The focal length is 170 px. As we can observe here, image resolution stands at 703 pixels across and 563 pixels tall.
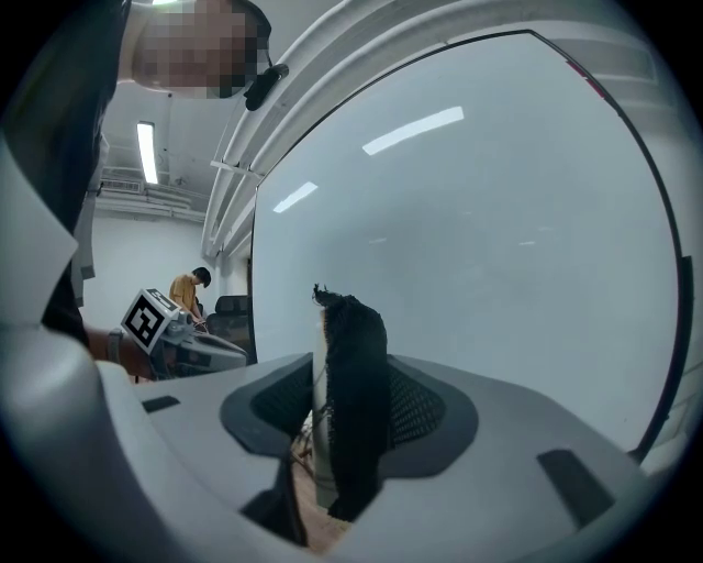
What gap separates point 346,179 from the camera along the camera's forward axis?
35.0 cm

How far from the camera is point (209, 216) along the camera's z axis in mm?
1425

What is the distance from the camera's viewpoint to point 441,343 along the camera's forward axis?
0.218 meters

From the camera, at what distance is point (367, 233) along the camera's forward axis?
12.24 inches

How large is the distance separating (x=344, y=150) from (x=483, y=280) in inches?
16.27

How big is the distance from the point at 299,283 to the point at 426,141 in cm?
43.9

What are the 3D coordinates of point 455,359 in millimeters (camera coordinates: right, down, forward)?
(155, 123, 202)

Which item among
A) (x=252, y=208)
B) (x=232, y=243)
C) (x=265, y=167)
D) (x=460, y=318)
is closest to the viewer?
(x=460, y=318)

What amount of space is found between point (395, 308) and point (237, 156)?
1263 millimetres

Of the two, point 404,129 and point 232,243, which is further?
point 232,243

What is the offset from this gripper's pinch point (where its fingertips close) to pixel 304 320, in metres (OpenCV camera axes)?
(-0.114, 0.071, 0.323)

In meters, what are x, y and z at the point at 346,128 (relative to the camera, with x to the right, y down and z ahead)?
(-0.008, -0.393, 0.358)

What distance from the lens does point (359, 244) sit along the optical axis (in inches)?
12.65

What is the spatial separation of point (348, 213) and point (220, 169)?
47.97 inches

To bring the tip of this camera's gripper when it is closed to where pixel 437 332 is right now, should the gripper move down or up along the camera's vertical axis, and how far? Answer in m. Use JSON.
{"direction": "down", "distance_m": 0.034}

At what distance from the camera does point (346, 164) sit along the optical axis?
352 millimetres

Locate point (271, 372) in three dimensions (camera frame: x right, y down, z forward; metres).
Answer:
(-0.039, 0.049, 0.072)

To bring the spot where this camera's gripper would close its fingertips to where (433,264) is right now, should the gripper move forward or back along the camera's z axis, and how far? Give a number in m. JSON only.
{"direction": "forward", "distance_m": 0.126}

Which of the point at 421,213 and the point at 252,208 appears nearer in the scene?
the point at 421,213

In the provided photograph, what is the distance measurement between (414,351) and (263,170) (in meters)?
1.347

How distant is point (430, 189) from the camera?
0.769 feet

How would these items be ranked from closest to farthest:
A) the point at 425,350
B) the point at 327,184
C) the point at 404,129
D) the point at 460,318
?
the point at 460,318, the point at 425,350, the point at 404,129, the point at 327,184

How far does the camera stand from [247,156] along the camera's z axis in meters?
0.917

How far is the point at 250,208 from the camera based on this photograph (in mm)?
1472

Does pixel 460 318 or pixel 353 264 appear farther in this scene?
pixel 353 264

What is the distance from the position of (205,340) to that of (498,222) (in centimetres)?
48.6

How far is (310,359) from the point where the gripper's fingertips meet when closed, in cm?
2.1
